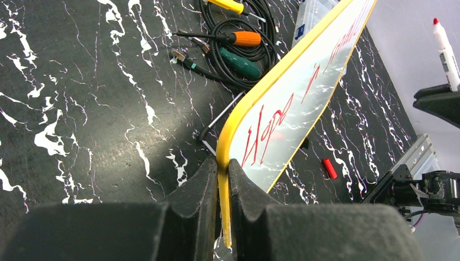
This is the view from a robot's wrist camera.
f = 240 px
> What's the distance from my viewpoint to the white marker? (in cm) Tell me briefly.
22.8 centimeters from the camera.
> Check whether the white marker lies right of the TCP.
Yes
